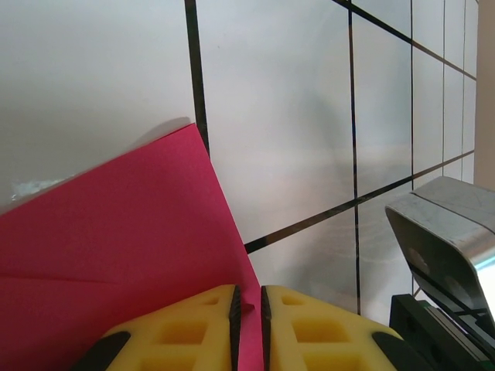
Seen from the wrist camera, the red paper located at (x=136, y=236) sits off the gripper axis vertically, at 3cm up.
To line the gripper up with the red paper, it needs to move 3cm to the left.
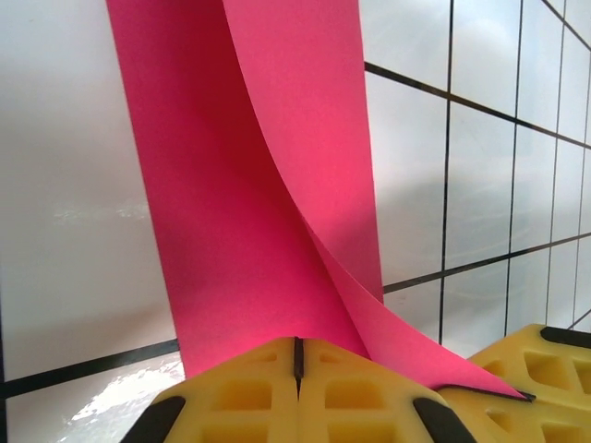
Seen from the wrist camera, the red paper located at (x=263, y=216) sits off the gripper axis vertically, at 2cm up.
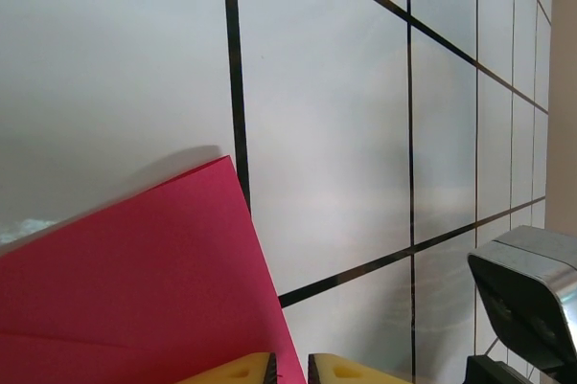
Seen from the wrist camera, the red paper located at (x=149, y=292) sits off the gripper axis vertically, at 3cm up.
